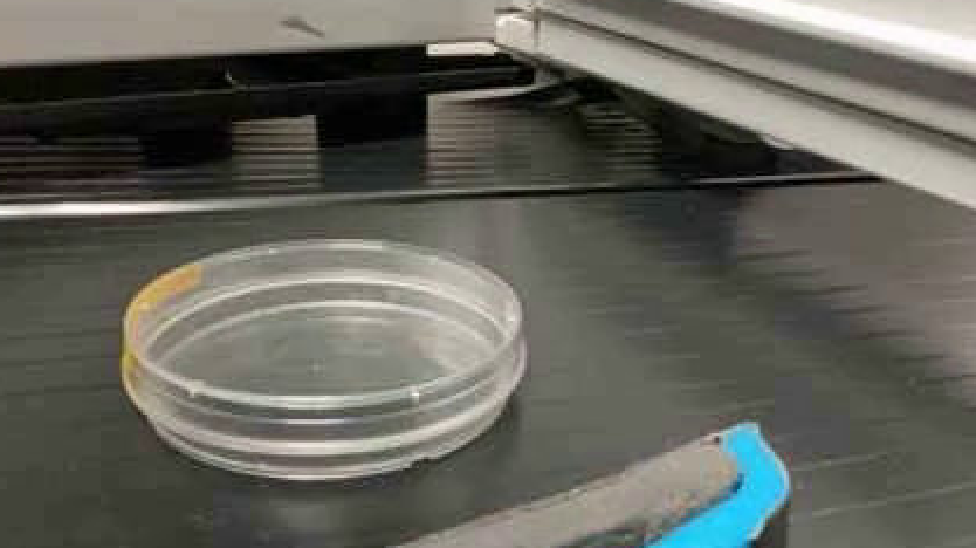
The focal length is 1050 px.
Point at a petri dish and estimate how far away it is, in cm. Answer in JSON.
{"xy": [293, 361], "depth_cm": 27.6}
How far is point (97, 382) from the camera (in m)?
0.262
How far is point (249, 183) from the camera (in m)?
0.414
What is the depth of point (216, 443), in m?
0.225
